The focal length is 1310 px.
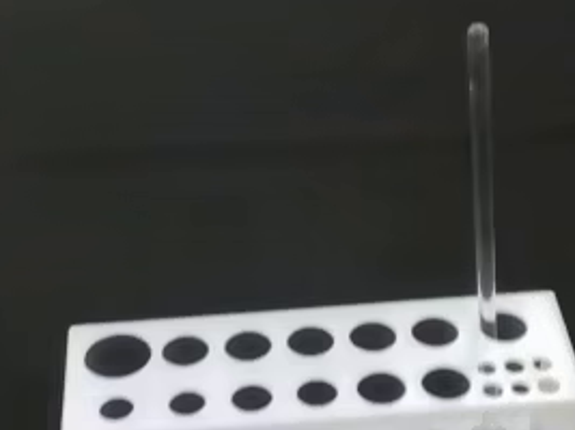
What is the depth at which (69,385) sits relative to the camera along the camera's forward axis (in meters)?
0.58

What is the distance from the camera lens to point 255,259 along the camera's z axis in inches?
30.34

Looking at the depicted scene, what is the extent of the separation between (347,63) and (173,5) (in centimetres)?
15.2

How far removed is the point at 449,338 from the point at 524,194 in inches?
9.01

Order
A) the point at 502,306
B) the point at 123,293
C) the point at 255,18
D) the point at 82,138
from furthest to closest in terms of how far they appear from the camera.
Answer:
the point at 255,18
the point at 82,138
the point at 123,293
the point at 502,306

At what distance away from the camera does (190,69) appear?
0.93 m

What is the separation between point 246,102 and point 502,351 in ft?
1.18

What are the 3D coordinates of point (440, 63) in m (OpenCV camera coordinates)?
(0.107, -0.106, 0.924)

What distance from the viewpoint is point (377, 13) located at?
0.98m

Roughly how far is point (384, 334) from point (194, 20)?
441 millimetres

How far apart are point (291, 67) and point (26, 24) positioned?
20.5 centimetres

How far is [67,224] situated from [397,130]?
0.22 metres

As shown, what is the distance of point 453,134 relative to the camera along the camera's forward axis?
0.86 metres

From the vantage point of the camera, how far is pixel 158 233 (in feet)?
2.60

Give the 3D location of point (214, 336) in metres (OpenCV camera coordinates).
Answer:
(-0.034, 0.056, 0.602)

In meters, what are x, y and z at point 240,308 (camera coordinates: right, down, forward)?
(-0.027, 0.053, 0.739)

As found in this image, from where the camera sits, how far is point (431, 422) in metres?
0.56

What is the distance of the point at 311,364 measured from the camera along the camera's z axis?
585mm

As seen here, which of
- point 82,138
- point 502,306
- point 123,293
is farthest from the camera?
point 82,138

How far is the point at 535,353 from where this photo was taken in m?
0.58

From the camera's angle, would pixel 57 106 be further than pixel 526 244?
Yes

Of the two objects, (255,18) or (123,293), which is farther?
(255,18)

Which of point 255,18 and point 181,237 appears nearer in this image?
point 181,237
